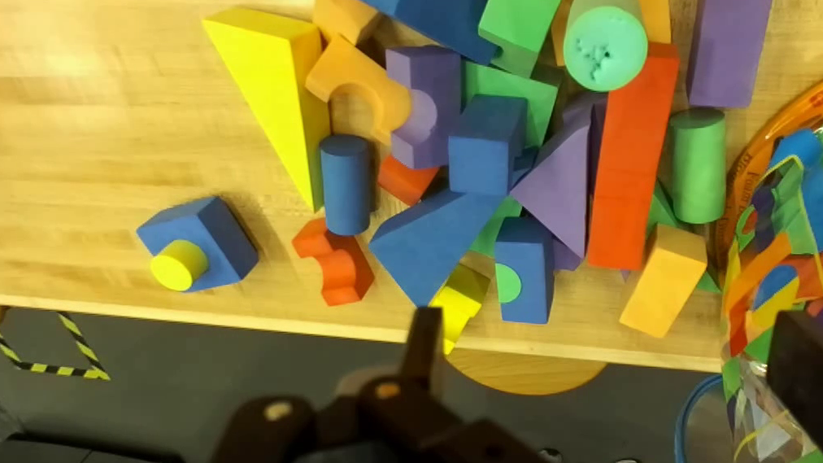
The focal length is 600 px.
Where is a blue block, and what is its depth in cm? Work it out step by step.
Position in the image: (200, 222)
Opposite edges: (173, 206), (225, 284)
Span in the image = √((225 - 173)² + (284 - 206)²) = 94 px
Physical span ≈ 8.4 cm
Depth = focal length × physical span / span in the image = 600 × 8.4 / 94 = 53.6 cm
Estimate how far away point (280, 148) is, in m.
0.46
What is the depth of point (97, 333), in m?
2.34
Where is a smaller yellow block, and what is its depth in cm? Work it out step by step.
Position in the image: (178, 263)
Opposite edges: (160, 283), (197, 246)
Span in the image = √((197 - 160)² + (283 - 246)²) = 52 px
Physical span ≈ 4.9 cm
Depth = focal length × physical span / span in the image = 600 × 4.9 / 52 = 56.5 cm
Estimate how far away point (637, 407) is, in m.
2.01
